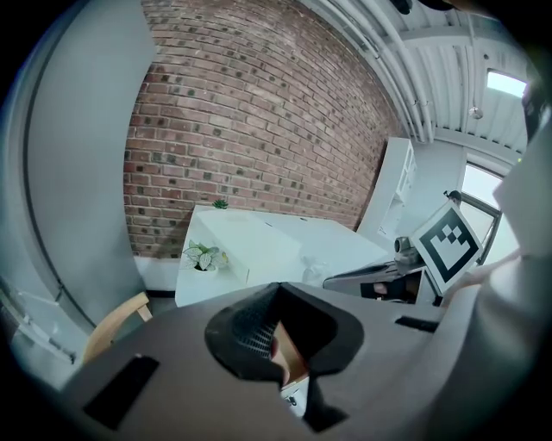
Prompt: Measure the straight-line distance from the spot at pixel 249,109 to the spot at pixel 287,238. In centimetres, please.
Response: The distance is about 71.7 centimetres.

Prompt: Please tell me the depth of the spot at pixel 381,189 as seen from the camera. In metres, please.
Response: Maybe 1.324 metres.

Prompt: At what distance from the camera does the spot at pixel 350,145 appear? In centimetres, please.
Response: The camera is 102.4 centimetres from the spot at pixel 350,145.

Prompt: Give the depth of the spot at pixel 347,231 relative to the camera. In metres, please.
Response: Its depth is about 1.058 metres.

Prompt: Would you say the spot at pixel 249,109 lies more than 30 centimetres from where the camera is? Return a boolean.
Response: True

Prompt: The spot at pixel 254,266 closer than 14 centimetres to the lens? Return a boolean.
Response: False

